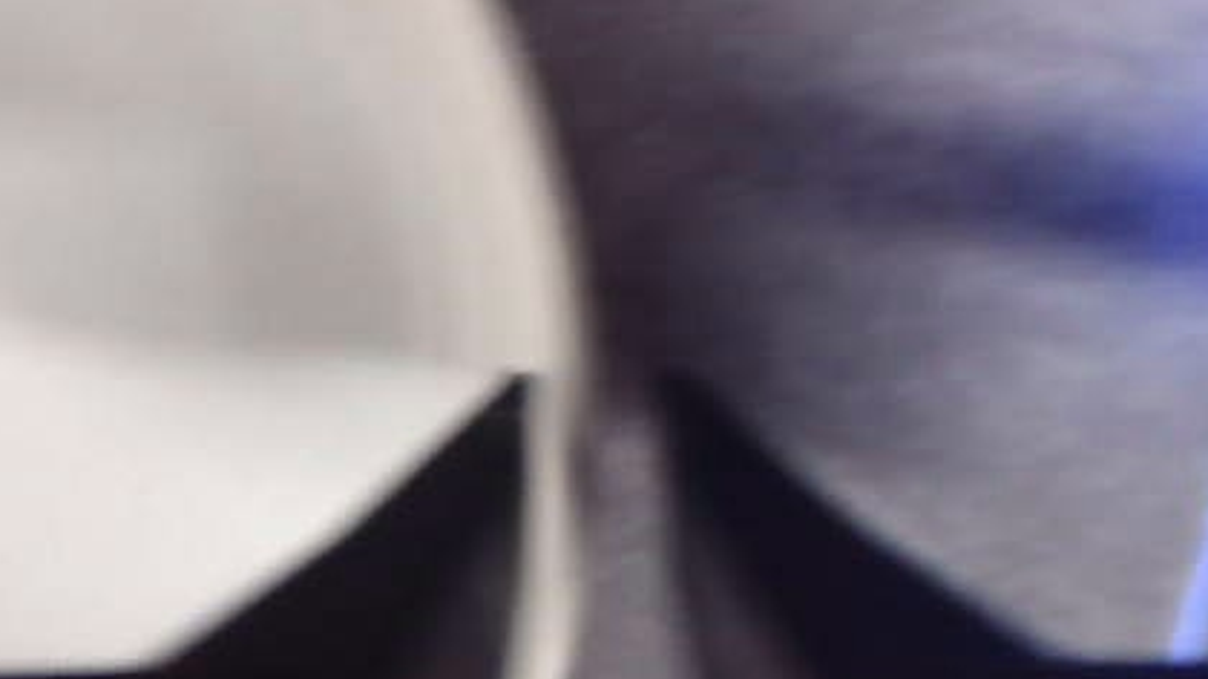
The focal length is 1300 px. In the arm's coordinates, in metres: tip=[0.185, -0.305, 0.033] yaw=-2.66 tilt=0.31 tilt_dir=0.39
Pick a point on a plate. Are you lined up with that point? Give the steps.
Plate: at (33, 35)
Spot straight below the gripper: (677, 340)
Offset right in the picture ≈ -0.074 m
Offset up in the picture ≈ 0.032 m
Picture right, in the arm's axes = (cos(yaw), sin(yaw)) = (cos(-2.66), sin(-2.66)) = (-0.886, -0.463)
Picture up, in the arm's axes = (-sin(yaw), cos(yaw)) = (0.463, -0.886)
Move = offset right × picture right + offset up × picture up = -0.074 × (-0.886, -0.463) + 0.032 × (0.463, -0.886) = (0.080, 0.006) m
Target = tip + move = (0.185, -0.305) + (0.080, 0.006) = (0.265, -0.299) m
Length of the move = √(0.080² + 0.006²) = 0.080 m
Lined up (within 0.02 m)? 0.080 ≥ 0.02, so no
